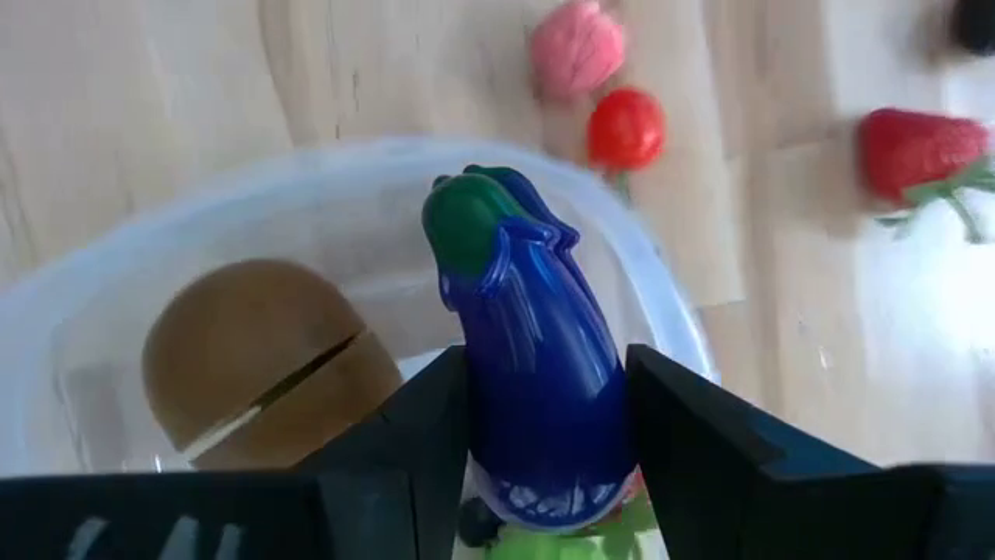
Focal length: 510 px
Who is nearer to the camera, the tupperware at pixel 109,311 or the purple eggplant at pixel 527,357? That would be the purple eggplant.
